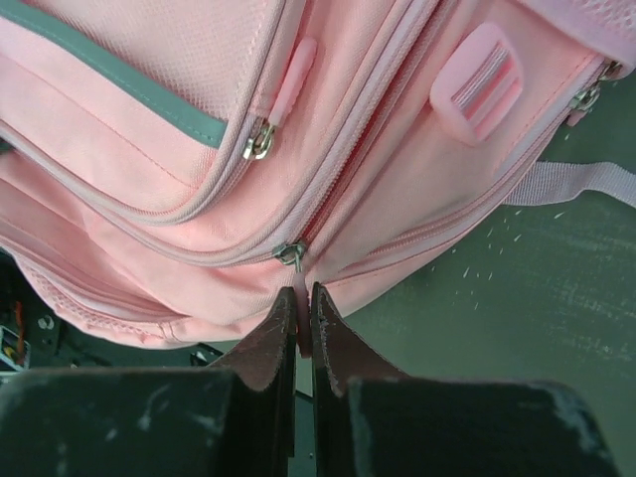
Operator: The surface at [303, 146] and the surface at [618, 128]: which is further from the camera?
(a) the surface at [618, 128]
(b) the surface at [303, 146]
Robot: a
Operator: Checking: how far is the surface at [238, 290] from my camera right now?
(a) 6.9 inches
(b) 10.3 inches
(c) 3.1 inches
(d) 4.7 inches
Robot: a
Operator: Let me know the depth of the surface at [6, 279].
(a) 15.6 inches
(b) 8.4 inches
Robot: a
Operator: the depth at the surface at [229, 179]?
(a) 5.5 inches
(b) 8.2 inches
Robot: a
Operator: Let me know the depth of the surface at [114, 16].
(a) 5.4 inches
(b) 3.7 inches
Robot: a
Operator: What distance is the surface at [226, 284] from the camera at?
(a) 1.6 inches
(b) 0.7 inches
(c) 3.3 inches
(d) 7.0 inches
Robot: d
